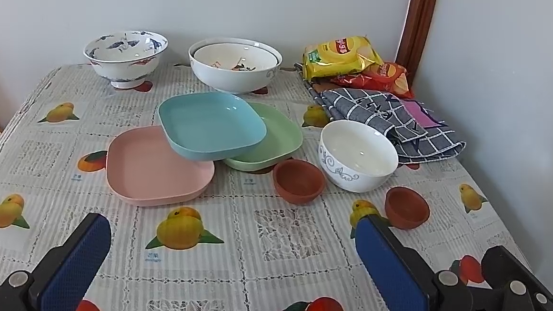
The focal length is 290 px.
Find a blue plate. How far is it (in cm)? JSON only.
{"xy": [210, 125], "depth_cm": 44.1}
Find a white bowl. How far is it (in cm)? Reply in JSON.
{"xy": [356, 157], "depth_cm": 43.0}
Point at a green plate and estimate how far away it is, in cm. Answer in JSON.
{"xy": [282, 139], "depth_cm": 47.8}
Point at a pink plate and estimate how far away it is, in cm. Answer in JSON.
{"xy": [144, 172], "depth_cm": 39.2}
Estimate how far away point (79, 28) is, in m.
0.62
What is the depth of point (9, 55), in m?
0.61
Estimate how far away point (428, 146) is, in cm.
46.8
